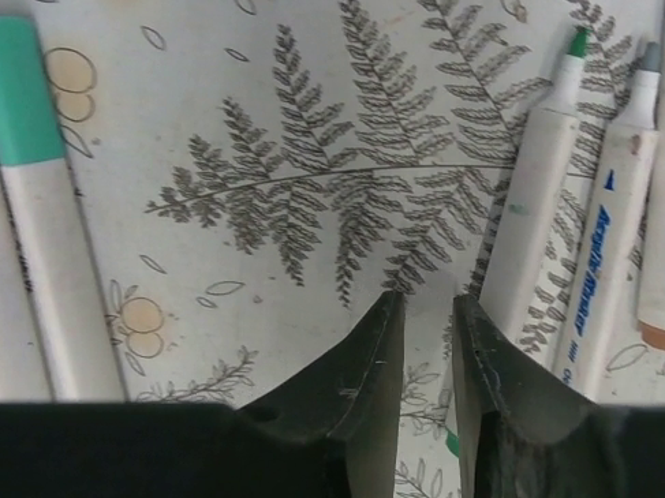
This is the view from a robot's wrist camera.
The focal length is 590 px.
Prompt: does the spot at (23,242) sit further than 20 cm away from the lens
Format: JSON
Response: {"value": false}

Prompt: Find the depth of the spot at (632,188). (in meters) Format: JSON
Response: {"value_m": 0.129}

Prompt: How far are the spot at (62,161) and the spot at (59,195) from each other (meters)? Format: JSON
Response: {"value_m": 0.008}

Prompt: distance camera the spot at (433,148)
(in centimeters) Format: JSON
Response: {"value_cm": 14.1}

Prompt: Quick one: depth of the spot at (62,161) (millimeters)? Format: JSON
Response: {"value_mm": 145}

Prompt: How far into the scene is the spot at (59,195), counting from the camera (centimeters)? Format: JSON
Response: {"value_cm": 14.5}

